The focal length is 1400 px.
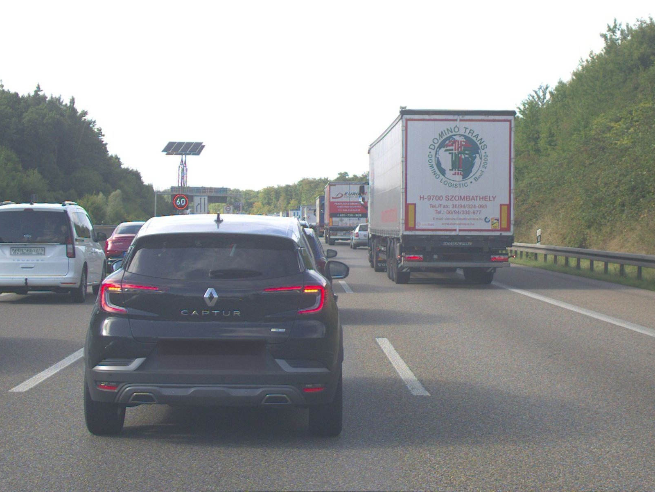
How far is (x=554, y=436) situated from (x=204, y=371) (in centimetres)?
265

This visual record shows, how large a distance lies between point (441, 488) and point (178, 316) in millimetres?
2106

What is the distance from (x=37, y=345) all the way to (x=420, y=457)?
8574mm

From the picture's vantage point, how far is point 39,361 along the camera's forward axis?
1486 cm

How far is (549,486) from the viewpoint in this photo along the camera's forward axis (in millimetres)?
8232

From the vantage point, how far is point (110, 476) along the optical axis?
8.40 meters

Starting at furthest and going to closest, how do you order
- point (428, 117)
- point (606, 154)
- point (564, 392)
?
point (606, 154) → point (428, 117) → point (564, 392)

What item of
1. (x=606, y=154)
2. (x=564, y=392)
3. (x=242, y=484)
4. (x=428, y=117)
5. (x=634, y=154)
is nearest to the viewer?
(x=242, y=484)

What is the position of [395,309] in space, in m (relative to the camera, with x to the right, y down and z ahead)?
(1.18, 1.09, 24.36)

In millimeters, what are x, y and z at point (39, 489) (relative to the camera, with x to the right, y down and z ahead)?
(-1623, 1363, 7893)

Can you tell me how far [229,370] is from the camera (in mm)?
9018

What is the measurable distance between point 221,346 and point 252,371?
347 mm

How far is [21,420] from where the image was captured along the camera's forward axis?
34.8 feet

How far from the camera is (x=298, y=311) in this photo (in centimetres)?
905

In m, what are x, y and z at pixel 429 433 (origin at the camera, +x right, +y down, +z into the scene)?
(0.73, 1.34, 10.13)

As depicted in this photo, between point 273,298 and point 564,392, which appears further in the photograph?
point 564,392

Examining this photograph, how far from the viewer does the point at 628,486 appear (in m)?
8.22

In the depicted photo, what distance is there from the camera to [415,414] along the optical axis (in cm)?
1120

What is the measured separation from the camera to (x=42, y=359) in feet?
49.6

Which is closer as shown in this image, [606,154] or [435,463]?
[435,463]

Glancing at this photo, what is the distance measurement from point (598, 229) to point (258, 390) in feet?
166

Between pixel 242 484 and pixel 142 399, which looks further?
pixel 142 399

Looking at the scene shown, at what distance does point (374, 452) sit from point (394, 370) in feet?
16.6
